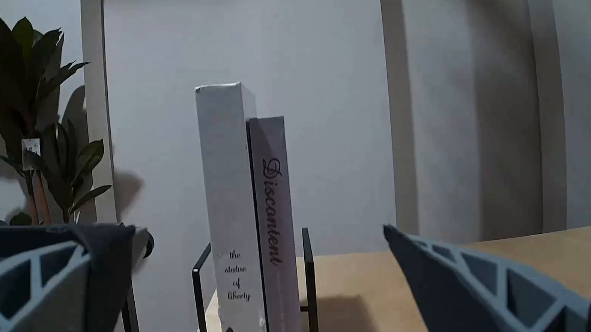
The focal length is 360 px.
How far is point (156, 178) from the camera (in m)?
1.739
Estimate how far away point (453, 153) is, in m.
1.654
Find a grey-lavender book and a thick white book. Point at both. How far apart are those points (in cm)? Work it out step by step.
Grey-lavender book: pixel (267, 131), depth ≈ 31.9 cm
Thick white book: pixel (224, 105), depth ≈ 30.7 cm
Difference in the image plane ≈ 4.2 cm
Depth difference = 31.9 − 30.7 = 1.2 cm
Straight-line distance = √(difference in the image plane² + depth difference²) = √(4.2² + 1.2²) = 4.4 cm
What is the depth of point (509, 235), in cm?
164.2
